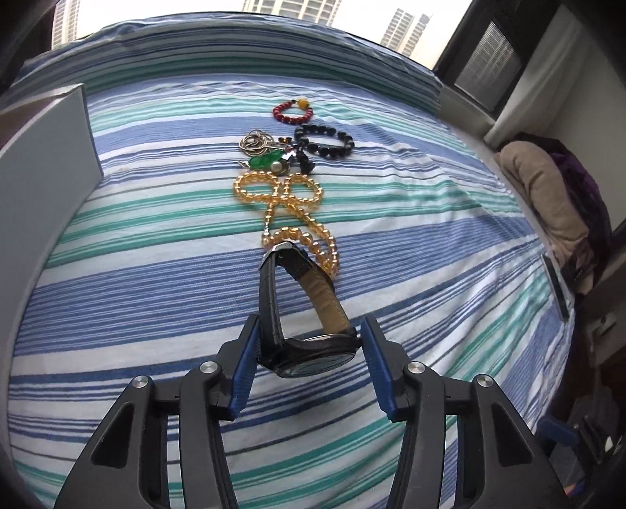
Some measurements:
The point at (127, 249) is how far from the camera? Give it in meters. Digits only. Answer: 0.136
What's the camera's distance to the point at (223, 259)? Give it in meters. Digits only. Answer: 0.157
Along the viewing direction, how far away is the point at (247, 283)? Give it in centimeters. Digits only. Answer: 15.3
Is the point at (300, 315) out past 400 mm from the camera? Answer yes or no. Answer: no
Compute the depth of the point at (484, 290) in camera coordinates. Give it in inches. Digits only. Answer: 8.7
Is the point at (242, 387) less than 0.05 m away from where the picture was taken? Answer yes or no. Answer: no
